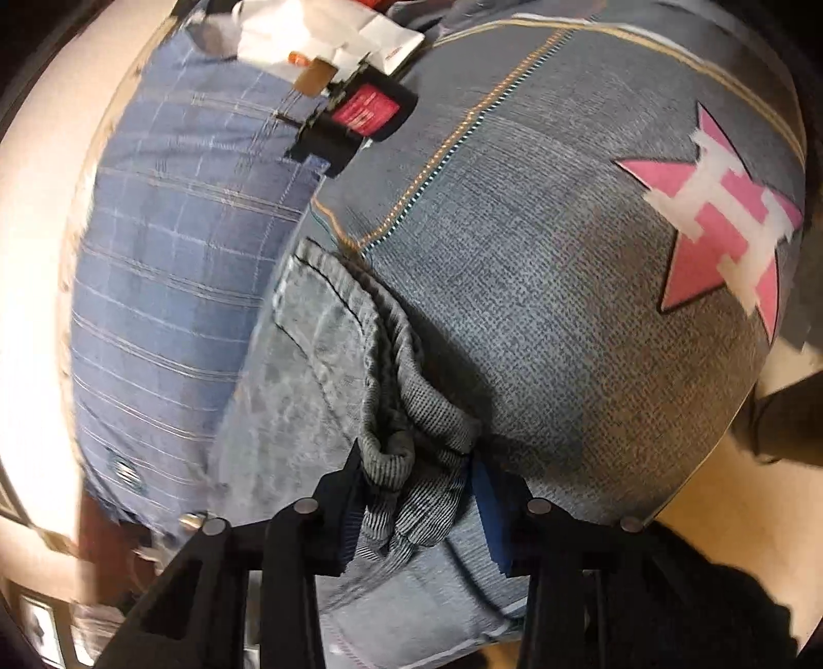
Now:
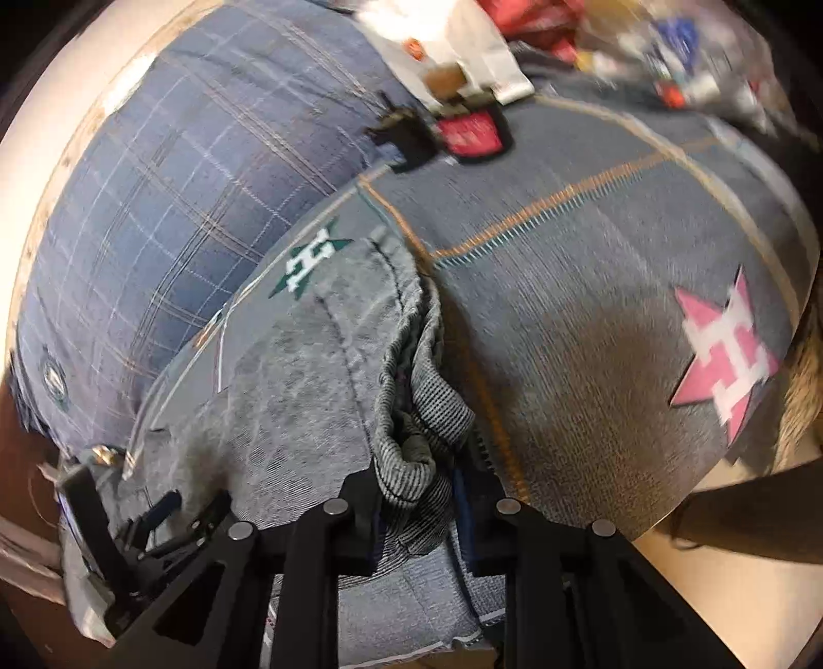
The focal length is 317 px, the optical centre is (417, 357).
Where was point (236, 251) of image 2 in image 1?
[239, 304]
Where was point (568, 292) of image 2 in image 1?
[489, 220]
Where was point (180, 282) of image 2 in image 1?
[202, 349]
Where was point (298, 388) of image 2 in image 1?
[288, 412]
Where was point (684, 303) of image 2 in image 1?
[637, 174]
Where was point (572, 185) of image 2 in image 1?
[473, 109]
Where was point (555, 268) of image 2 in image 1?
[472, 202]
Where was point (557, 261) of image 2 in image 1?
[474, 193]
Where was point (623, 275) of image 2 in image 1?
[547, 173]
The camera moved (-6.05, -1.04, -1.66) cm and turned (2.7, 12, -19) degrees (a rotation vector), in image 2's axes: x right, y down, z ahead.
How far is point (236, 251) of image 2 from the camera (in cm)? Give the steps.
In image 1: (239, 304)
Lens distortion: too large to triangulate
Estimated depth ≈ 41.9 cm
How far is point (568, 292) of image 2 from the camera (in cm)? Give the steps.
In image 1: (489, 220)
Lens distortion: too large to triangulate
Estimated depth ≈ 15.8 cm
